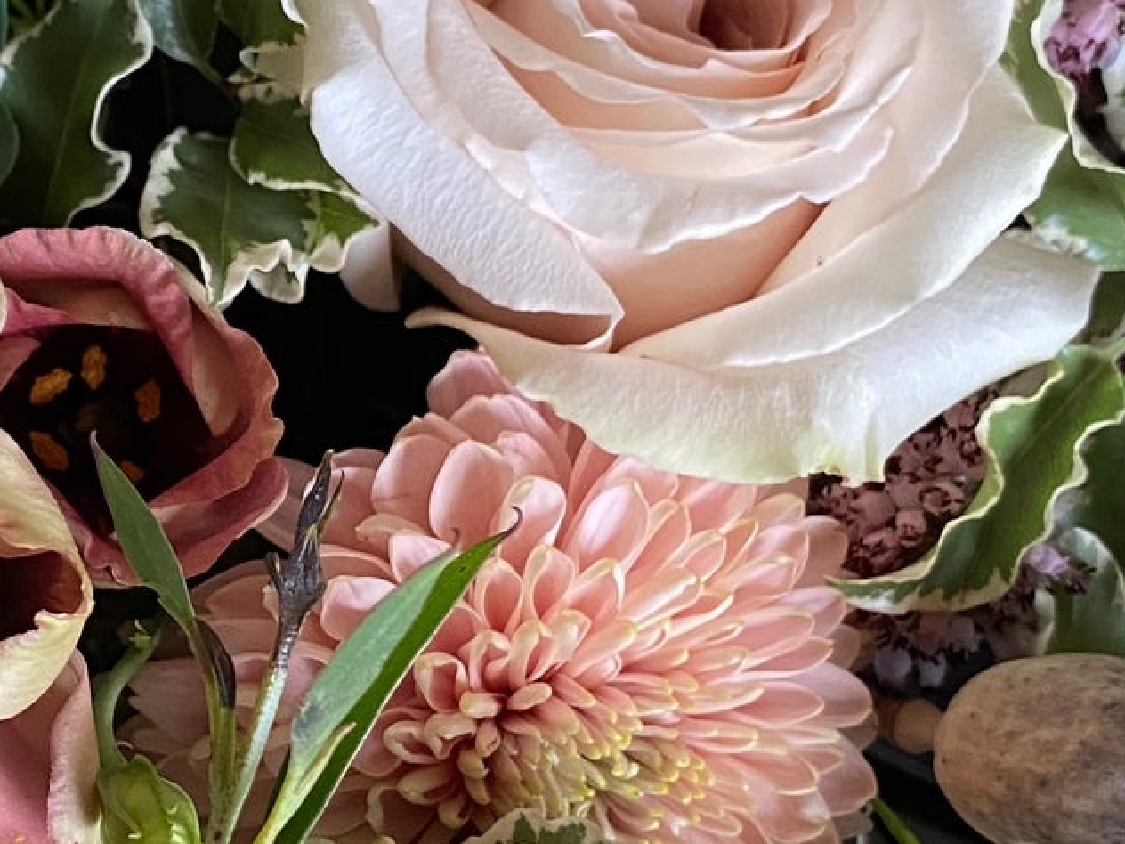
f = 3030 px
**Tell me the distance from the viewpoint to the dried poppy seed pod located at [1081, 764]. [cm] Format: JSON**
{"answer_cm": 30.2}

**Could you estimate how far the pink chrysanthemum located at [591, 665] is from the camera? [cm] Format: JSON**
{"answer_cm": 31.1}

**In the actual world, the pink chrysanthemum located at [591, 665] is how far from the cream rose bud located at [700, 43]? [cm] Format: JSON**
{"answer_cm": 6.4}

